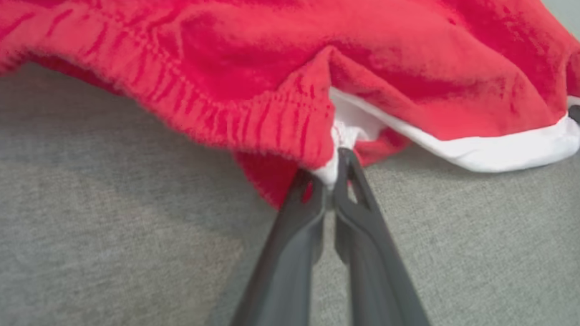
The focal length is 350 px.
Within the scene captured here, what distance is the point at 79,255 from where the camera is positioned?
0.315ft

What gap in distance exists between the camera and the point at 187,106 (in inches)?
4.25

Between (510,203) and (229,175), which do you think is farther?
(510,203)

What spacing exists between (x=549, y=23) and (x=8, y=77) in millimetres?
260

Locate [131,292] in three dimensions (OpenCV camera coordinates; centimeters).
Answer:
(-4.2, 3.5, 9.7)

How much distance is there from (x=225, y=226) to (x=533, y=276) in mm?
150

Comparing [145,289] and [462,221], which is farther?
[462,221]

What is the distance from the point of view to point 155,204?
0.353 ft

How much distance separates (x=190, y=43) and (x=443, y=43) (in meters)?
0.11

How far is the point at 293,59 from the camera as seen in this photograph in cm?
12.9

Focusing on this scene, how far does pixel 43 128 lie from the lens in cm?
10.3

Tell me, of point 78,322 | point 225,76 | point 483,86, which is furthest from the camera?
point 483,86

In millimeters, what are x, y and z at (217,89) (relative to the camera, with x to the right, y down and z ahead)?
(-24, -25, 118)

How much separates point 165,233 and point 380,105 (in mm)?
96

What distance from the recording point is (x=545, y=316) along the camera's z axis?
155 millimetres

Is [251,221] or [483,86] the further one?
[483,86]

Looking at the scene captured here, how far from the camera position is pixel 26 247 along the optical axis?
9.2 cm

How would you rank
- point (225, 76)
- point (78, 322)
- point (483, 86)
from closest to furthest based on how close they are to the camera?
point (78, 322)
point (225, 76)
point (483, 86)

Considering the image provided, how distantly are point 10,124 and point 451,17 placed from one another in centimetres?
20.7

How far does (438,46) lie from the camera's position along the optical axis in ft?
0.50

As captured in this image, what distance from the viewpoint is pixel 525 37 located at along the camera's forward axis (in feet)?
0.62

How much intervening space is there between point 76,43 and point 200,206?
5.9cm

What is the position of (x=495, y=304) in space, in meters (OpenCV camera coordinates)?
(0.089, 0.062, 0.144)
